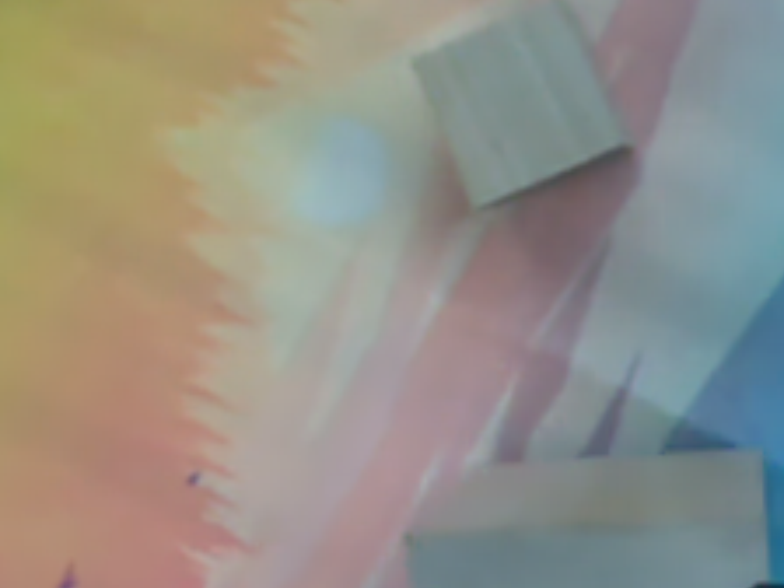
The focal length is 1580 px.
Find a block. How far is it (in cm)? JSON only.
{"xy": [512, 82], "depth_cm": 28.8}
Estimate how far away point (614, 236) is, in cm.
31.7
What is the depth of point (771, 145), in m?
0.313
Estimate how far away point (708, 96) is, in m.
0.314
